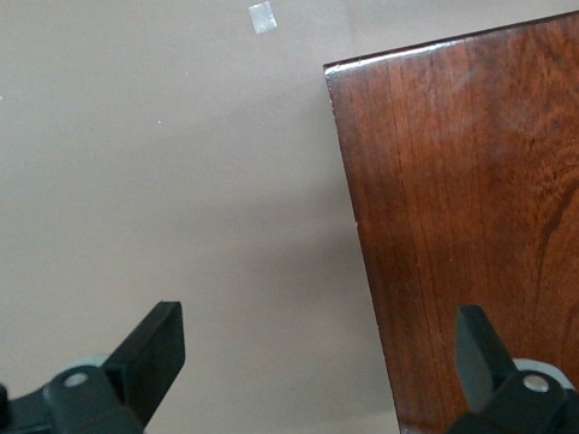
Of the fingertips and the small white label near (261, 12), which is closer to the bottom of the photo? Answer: the fingertips
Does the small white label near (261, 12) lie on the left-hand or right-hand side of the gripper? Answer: left
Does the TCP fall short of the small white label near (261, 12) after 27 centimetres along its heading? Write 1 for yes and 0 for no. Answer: 1
